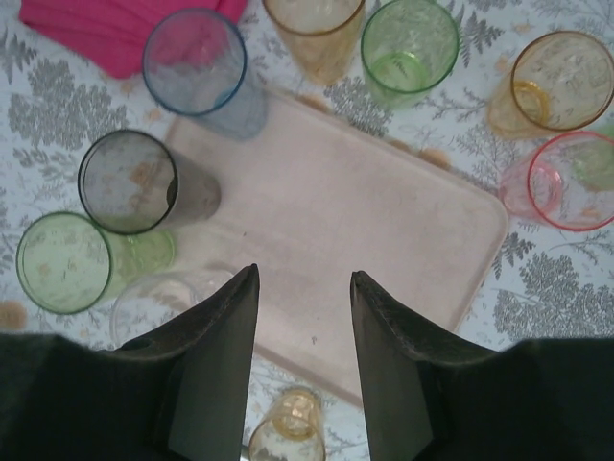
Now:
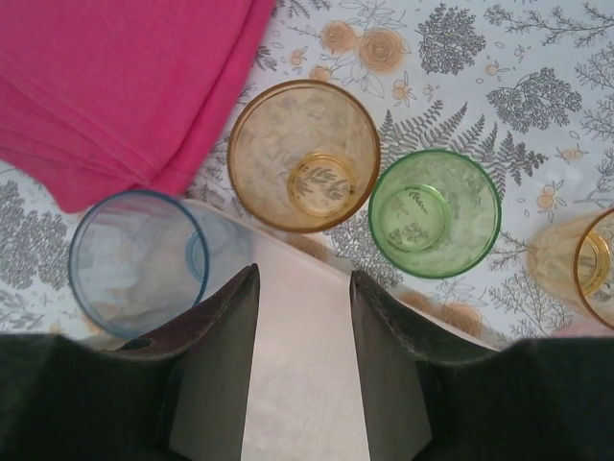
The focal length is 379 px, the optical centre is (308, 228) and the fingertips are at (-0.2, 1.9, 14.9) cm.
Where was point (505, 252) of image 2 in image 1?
[468, 107]
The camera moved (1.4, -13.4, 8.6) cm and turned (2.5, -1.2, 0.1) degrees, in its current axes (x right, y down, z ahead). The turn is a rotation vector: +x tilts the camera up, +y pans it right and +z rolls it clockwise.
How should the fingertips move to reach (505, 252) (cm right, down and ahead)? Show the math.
In image 1: (468, 107)
Lens distortion: small
Without the rotation = (468, 107) rotated by (-2.5, 1.2, -0.1) degrees = (475, 124)
Parallax in y = 124 - 252 = -128 px
Pixels from centre = 124 - 228 = -104 px
Depth = (focal length * move down - pixels from centre * move ahead) / parallax = (379 * (-13.4) - (-104) * 8.6) / (-128) = (-5078.6 - (-894.4)) / (-128) = -4184.2 / (-128) = 32.7 cm
Right of the camera = (x - centre x) * depth / focal length = (505 - 308) * 32.7 / 379 = 17.0 cm
Down from the camera = (y - centre y) * depth / focal length = (252 - 228) * 32.7 / 379 = 2.1 cm
From the fingertips = (right, down, depth) - fingertips = (17.0, 2.1, 32.7) - (-0.2, 1.9, 14.9) = (17.2, 0.2, 17.8) cm
If I closed now, would that point be between the fingertips? no
